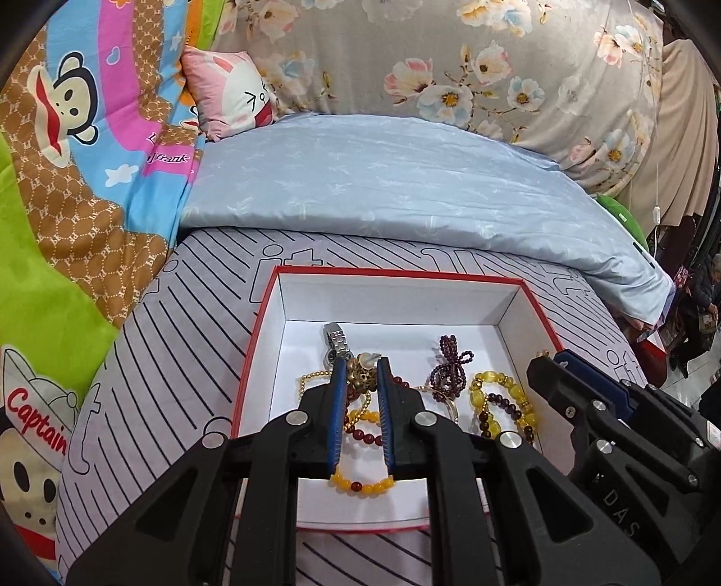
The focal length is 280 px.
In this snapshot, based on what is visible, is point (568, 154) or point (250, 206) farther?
point (568, 154)

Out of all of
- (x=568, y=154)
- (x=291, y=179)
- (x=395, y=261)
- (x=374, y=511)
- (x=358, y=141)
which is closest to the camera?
(x=374, y=511)

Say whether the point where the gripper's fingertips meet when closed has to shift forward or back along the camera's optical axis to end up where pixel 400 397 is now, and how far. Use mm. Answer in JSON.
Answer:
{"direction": "back", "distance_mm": 40}

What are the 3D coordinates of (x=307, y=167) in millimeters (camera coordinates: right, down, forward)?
(-99, -236, 477)

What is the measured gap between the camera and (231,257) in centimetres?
32.0

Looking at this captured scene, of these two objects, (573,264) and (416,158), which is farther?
(416,158)

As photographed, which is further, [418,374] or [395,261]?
[395,261]

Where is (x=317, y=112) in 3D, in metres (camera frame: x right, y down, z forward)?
(-0.167, -0.708, 0.915)

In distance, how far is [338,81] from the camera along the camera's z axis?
811mm

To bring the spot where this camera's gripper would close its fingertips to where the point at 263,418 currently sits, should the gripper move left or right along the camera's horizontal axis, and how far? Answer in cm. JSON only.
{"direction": "left", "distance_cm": 6.7}

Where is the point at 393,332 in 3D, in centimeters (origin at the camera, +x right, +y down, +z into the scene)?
(3.1, 3.7, 25.8)

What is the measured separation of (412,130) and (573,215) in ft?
2.000

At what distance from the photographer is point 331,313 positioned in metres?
0.251

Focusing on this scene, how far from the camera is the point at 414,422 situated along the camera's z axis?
75mm

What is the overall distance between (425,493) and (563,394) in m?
0.120

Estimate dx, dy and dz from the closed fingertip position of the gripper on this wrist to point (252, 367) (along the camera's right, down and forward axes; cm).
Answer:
(-6.6, 1.1, 2.6)

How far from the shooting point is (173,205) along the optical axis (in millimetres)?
331

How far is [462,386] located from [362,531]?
0.459 feet

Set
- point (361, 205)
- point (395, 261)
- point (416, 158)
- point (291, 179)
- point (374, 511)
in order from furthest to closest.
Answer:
point (416, 158) > point (291, 179) > point (361, 205) > point (395, 261) > point (374, 511)

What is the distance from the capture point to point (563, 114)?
724mm

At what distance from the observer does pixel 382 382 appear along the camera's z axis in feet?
0.330

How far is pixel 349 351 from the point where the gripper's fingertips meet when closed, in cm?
9.7

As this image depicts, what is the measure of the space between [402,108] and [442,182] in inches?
25.56

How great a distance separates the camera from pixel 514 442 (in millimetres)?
62

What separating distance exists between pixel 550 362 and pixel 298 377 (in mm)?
181

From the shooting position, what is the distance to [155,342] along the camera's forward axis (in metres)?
0.213

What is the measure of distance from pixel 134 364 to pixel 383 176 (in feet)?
1.537
